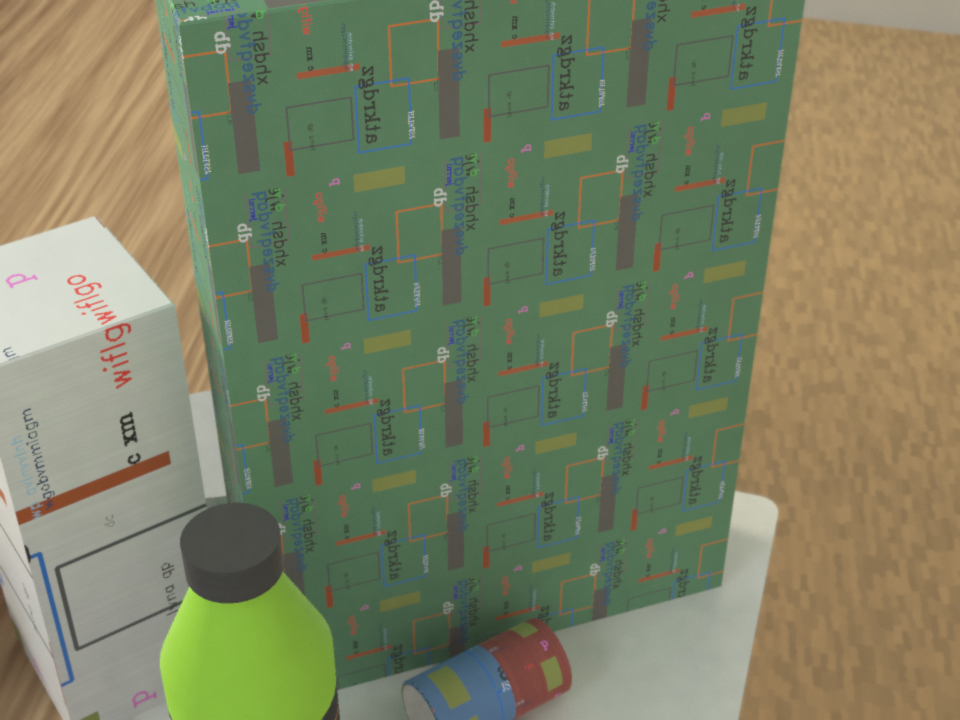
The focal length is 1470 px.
the bottle @ x=245, y=628 depth value: 17 inches
estimated 3D distance, the battery @ x=493, y=678 to the bottle @ x=245, y=628: 6 inches
the surface at x=265, y=635 observed depth: 18 inches
the battery @ x=493, y=678 depth estimate: 23 inches
